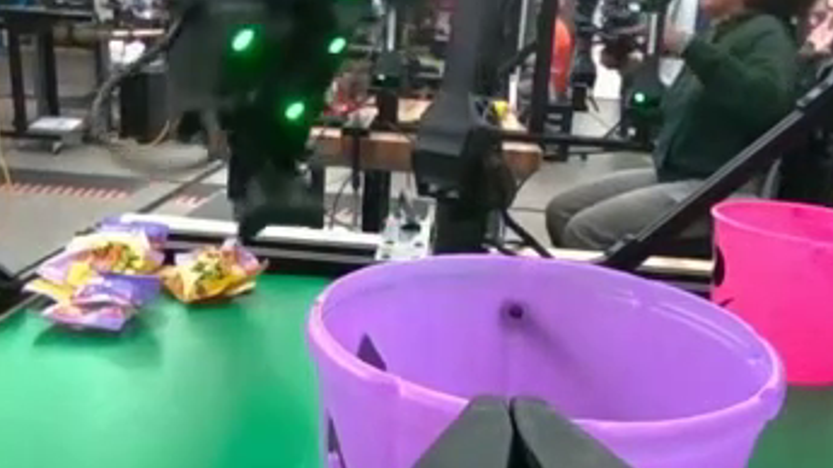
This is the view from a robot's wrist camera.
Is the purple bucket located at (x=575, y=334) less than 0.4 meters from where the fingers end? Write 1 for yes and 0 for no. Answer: 1
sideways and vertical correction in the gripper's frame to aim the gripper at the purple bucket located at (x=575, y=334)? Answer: right 0.052 meters, then down 0.089 meters
